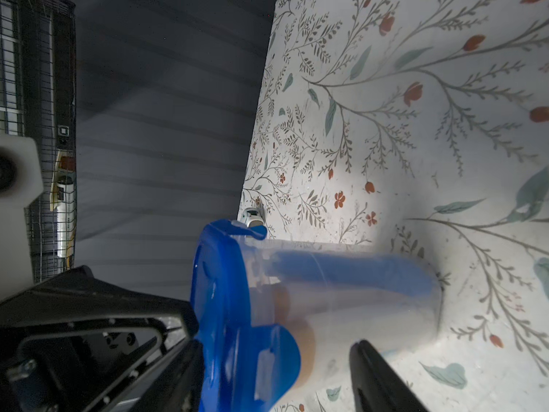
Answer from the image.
* **side shift to align with the blue lid:** 1.3 cm left
* **the blue lid depth value:** 8.2 cm
